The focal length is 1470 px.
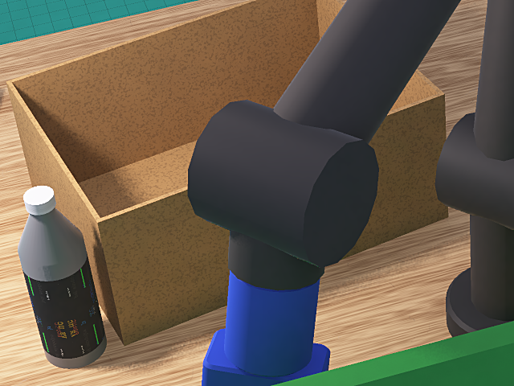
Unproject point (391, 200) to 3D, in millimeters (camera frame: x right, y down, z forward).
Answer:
(148, 8, 1626)

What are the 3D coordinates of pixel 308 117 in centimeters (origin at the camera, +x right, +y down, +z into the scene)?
(3.7, -5.5, 105.9)

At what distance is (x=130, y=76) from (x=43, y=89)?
107 millimetres

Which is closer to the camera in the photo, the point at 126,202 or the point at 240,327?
the point at 240,327

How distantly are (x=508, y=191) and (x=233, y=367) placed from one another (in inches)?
14.72

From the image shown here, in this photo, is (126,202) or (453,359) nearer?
(453,359)

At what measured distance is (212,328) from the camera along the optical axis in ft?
5.167

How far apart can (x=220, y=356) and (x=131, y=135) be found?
2.290 ft

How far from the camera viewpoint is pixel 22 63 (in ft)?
6.667

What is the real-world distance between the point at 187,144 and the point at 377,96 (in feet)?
2.549

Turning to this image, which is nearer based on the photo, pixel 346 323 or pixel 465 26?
pixel 346 323

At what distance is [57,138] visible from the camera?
1.750 m

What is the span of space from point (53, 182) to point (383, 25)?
2.060 feet

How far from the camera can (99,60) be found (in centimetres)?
171.8

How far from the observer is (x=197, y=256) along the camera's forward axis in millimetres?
1544

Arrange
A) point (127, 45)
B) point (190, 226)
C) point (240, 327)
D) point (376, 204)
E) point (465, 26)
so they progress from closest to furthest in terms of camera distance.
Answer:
point (240, 327) → point (190, 226) → point (376, 204) → point (127, 45) → point (465, 26)

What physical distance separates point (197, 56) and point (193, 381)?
44.3 cm

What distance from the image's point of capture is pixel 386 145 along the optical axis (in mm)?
1578

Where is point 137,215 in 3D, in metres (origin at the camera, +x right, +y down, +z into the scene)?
(-0.120, 0.023, 1.481)

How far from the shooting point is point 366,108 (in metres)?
1.075

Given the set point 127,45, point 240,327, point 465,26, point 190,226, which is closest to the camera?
point 240,327

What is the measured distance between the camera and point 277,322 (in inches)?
42.99

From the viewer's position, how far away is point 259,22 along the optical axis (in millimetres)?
1789
